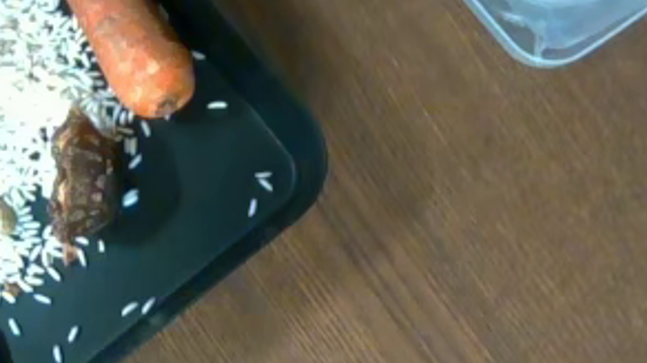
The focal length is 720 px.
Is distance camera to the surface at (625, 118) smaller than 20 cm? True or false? false
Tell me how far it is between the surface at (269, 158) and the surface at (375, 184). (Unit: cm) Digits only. 4.4
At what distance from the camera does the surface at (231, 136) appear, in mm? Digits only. 283
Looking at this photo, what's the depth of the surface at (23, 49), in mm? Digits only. 277
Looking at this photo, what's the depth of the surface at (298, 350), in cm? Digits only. 27.9
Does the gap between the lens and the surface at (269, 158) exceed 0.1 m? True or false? true
